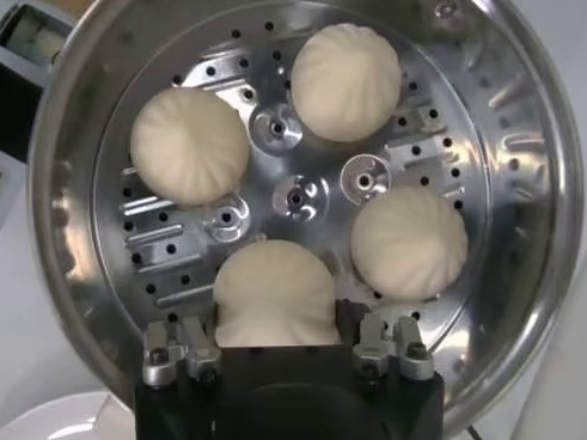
<question>Is it more than 20 in from the camera to pixel <337, 183>? True or false?</question>
<answer>false</answer>
<question>Is it more than 23 in from the camera to pixel <169, 92>? True or false?</question>
<answer>false</answer>
<question>Is it more than 4 in from the camera to pixel <533, 219>? True or false?</question>
<answer>true</answer>
<question>Is it more than 4 in from the camera to pixel <520, 348>? True or false?</question>
<answer>true</answer>
<question>Is it more than 4 in from the camera to pixel <534, 63>? True or false?</question>
<answer>true</answer>
<question>Is it more than 16 in from the camera to pixel <362, 130>? True or false?</question>
<answer>false</answer>
